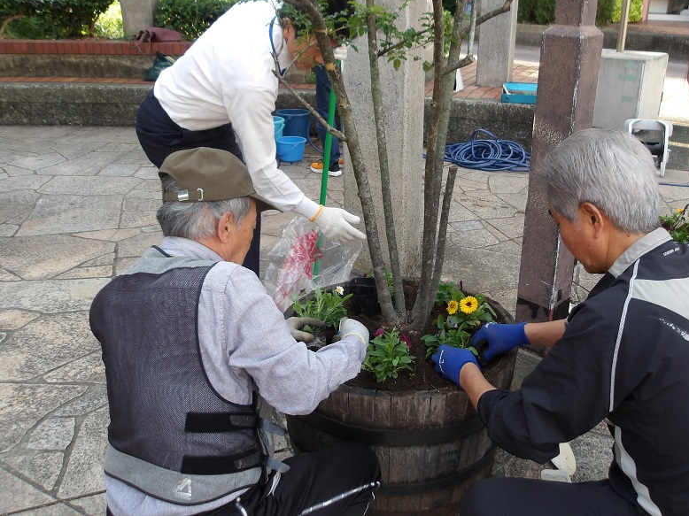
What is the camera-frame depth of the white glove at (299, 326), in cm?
165.2
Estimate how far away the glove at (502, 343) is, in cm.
158.5
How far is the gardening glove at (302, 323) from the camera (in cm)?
165.2
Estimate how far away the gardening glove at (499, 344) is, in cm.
158.5
